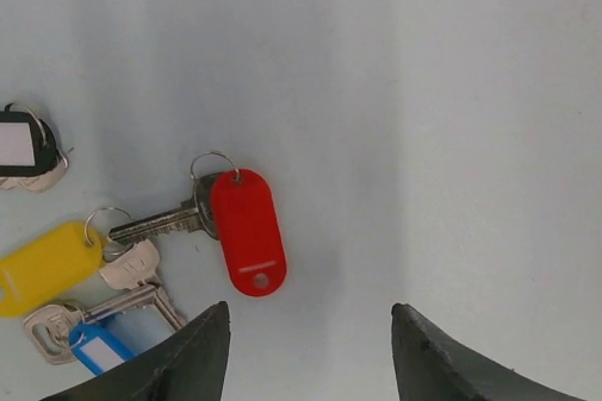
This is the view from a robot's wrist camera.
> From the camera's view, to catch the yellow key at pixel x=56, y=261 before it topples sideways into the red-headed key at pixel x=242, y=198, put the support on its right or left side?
right
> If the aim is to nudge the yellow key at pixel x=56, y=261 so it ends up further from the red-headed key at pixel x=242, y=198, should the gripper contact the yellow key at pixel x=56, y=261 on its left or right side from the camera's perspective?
right
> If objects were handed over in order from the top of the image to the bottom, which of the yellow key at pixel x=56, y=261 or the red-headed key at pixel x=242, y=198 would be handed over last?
the yellow key
